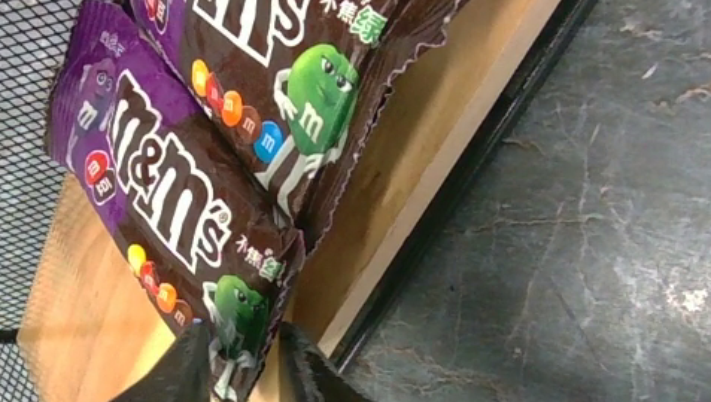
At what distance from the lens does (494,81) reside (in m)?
0.130

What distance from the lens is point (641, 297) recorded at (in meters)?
0.121

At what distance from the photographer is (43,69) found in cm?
31.9

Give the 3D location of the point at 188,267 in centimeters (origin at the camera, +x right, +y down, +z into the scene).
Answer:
(-4.1, 1.6, 15.1)

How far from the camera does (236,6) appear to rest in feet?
0.476

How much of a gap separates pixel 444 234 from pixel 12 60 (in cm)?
31.0

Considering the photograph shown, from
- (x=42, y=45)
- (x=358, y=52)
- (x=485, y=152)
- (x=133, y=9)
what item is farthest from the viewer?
(x=42, y=45)

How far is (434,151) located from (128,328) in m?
0.132

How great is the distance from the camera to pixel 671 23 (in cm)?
12.3

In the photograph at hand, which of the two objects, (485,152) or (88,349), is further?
(88,349)

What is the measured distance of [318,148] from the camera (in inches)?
5.17

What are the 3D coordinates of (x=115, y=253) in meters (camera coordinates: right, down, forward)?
(-0.086, 0.019, 0.222)

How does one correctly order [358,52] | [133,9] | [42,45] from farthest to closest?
[42,45], [133,9], [358,52]

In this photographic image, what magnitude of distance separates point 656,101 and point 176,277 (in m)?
0.108

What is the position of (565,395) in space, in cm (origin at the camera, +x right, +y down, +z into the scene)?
(4.0, 3.8, 12.8)

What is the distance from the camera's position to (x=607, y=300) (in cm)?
12.5

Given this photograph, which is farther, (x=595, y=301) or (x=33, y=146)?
(x=33, y=146)

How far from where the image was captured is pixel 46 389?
0.848ft

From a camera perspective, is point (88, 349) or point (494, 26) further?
point (88, 349)

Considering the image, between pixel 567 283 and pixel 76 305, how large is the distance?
189 mm

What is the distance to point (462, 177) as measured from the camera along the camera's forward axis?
14.7 centimetres

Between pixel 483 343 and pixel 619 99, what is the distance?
5.4 cm
